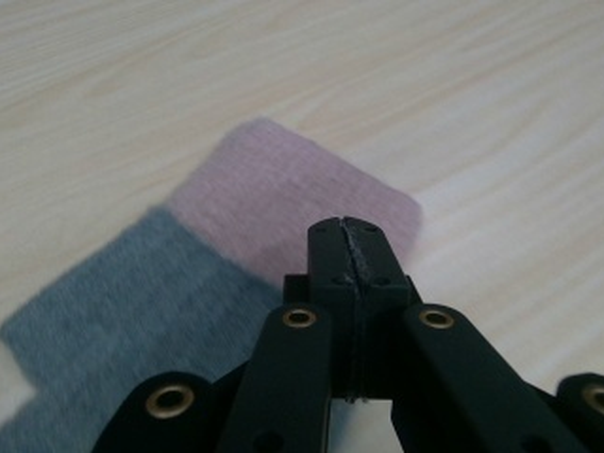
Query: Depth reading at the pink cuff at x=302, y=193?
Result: 16.3 cm
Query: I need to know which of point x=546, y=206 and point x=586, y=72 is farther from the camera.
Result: point x=586, y=72
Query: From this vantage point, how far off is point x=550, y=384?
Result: 12.8 cm
